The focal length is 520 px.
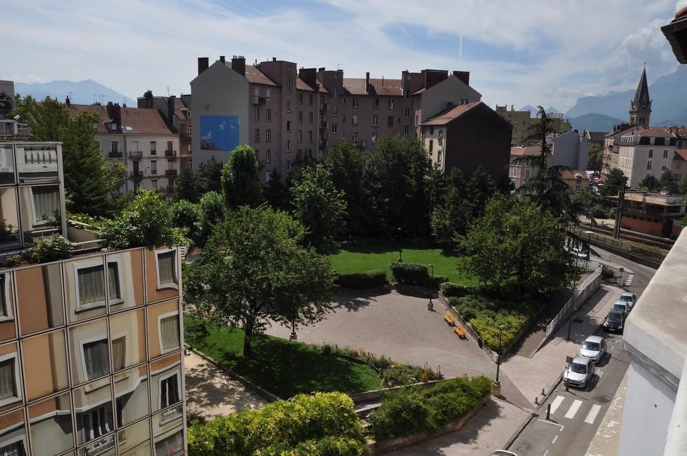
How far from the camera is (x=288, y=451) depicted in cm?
2012

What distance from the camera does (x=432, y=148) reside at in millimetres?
66500

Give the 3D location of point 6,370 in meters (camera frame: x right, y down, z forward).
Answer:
(-7.25, 3.07, 11.27)

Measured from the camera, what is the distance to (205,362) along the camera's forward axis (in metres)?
29.5

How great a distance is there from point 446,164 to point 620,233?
27.4 m

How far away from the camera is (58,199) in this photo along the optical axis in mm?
13766

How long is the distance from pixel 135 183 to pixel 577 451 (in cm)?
5656

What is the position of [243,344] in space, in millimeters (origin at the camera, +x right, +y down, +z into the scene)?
(-6047, 7090, 31875)

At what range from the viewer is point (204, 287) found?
2941 centimetres

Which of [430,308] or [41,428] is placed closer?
[41,428]

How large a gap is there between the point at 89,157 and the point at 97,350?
24536 millimetres

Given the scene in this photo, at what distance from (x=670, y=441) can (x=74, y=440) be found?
1351 centimetres

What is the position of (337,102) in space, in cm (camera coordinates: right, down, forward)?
(-88, -1799, 7500)

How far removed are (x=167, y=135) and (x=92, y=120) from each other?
31476mm

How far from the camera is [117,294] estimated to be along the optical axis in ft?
43.3

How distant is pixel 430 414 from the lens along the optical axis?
2508cm

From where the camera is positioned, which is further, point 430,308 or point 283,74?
point 283,74

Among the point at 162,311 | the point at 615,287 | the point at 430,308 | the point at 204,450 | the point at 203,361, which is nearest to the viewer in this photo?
the point at 162,311

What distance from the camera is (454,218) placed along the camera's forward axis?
55.2 metres

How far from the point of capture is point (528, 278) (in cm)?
3919

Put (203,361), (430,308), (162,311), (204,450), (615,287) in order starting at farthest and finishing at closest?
(615,287), (430,308), (203,361), (204,450), (162,311)

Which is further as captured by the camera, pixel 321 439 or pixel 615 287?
pixel 615 287

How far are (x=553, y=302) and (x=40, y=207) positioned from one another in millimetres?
38957
